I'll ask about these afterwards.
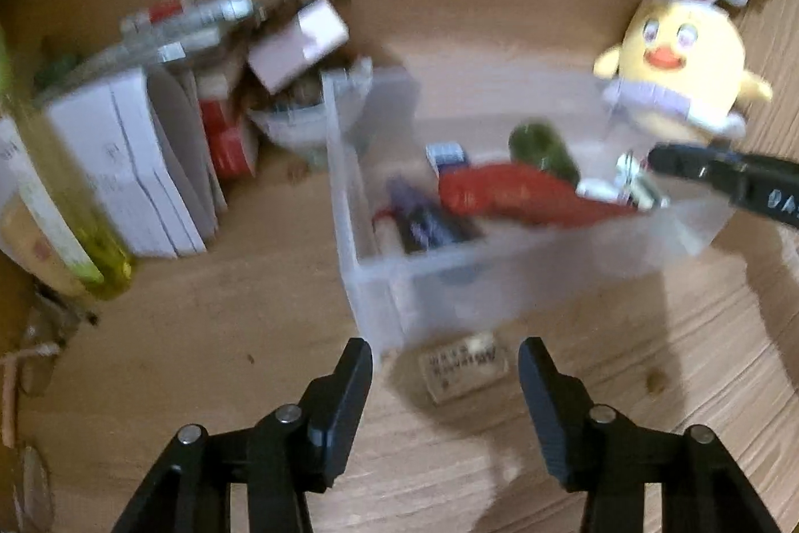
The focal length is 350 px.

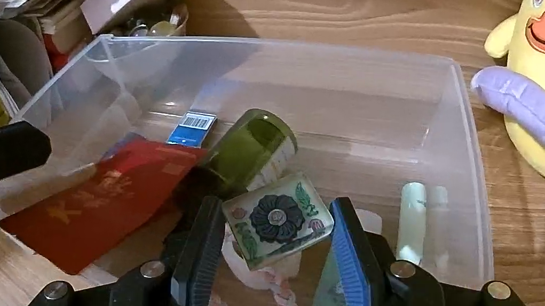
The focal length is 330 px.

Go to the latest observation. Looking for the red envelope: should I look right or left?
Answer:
left
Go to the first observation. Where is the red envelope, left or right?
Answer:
right
